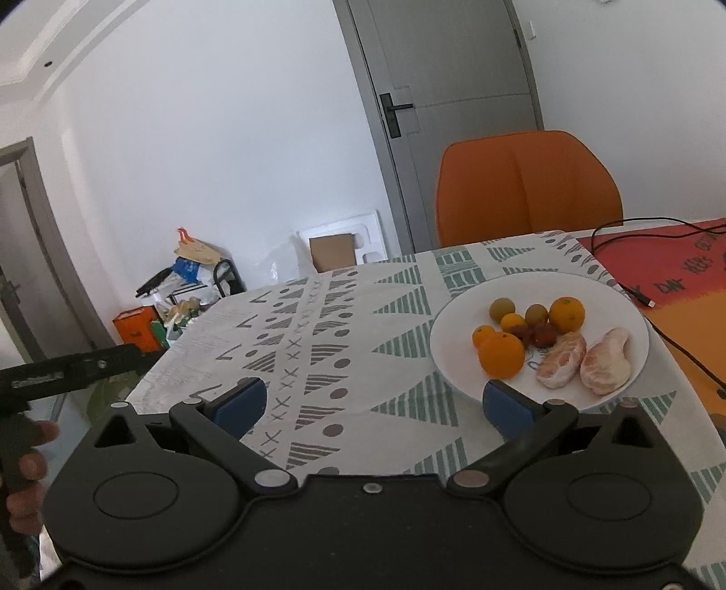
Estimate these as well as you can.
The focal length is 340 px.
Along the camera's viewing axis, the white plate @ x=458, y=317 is 0.331 m out.
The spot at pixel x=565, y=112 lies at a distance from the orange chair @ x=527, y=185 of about 0.841 m.
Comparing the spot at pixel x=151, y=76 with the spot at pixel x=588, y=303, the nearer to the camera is the spot at pixel x=588, y=303.
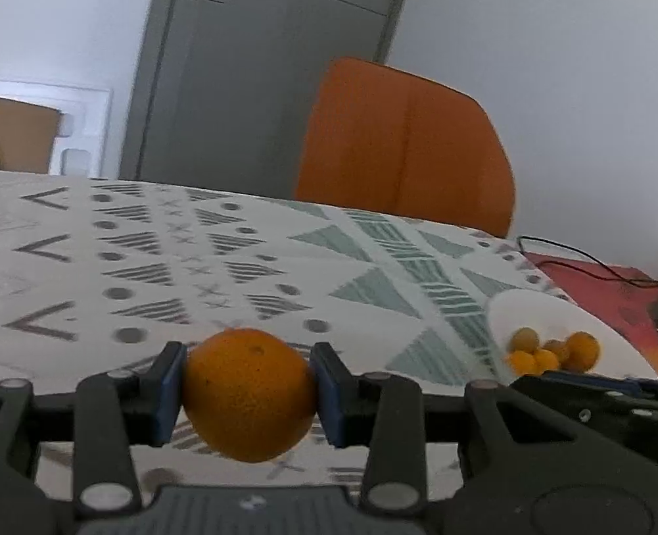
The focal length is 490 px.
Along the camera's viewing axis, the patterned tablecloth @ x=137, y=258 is 0.338 m out.
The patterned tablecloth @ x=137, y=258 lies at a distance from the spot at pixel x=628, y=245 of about 0.990 m.
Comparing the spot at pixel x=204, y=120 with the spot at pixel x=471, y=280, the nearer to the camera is the spot at pixel x=471, y=280.
